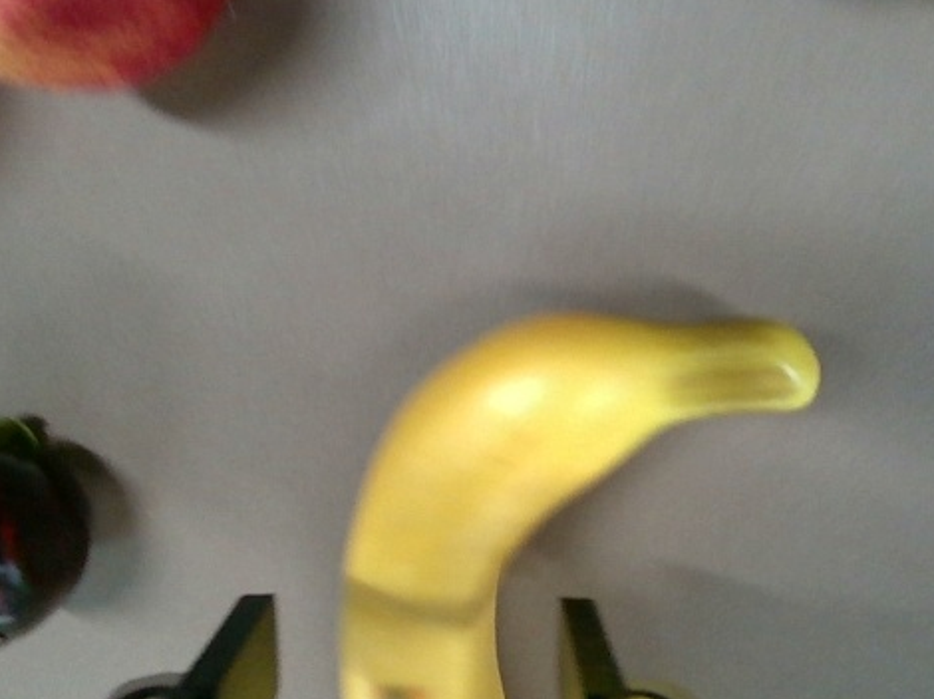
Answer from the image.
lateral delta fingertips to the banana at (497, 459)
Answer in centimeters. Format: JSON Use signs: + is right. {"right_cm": 1.7}
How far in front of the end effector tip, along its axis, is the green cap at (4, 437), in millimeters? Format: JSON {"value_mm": 64}
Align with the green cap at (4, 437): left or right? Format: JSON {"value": "left"}
